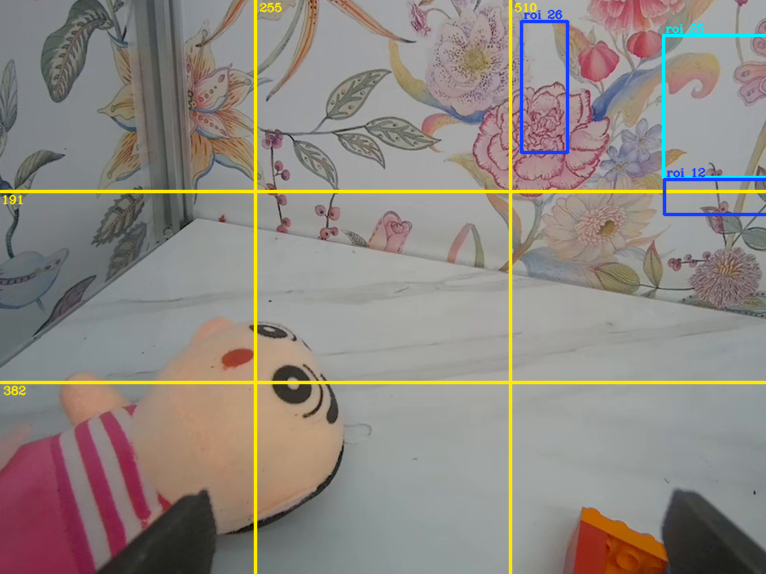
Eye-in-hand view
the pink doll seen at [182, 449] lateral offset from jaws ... 4.7 inches to the left.
